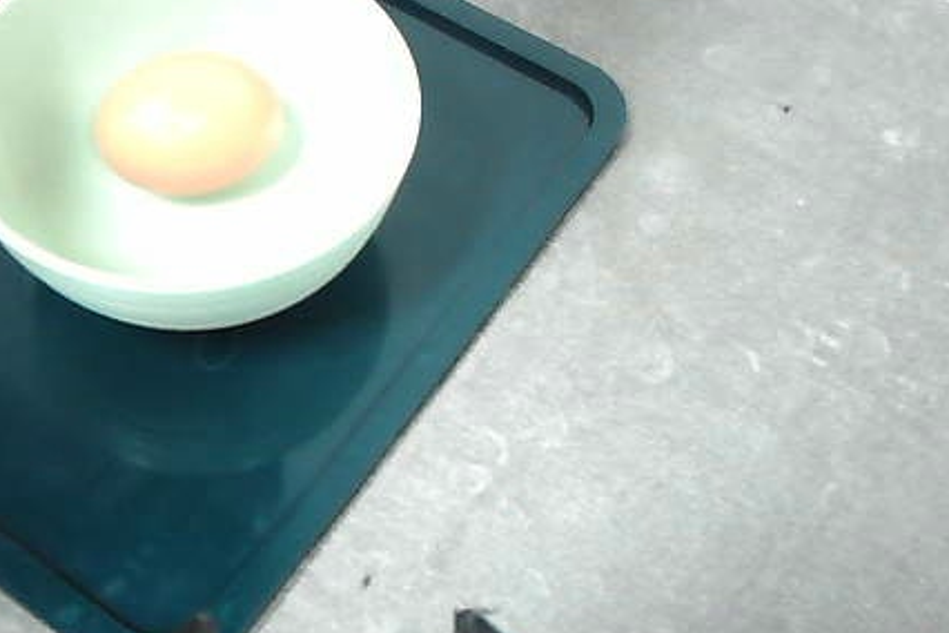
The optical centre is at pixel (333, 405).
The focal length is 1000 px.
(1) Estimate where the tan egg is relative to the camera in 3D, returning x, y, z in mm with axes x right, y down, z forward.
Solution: (-43, -87, 307)
